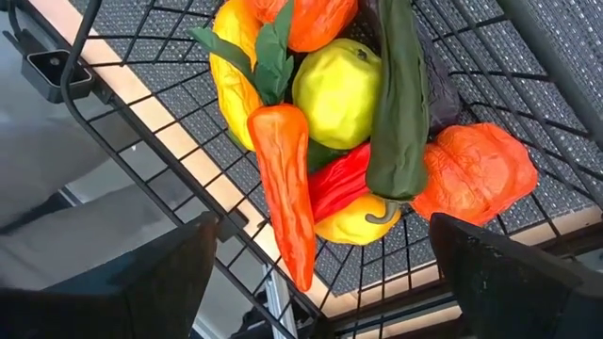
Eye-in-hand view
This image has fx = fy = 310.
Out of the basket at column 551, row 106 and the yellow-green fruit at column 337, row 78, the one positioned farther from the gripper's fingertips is the basket.
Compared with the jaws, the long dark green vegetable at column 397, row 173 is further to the right in the image.
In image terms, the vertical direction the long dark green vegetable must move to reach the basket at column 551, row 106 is up.
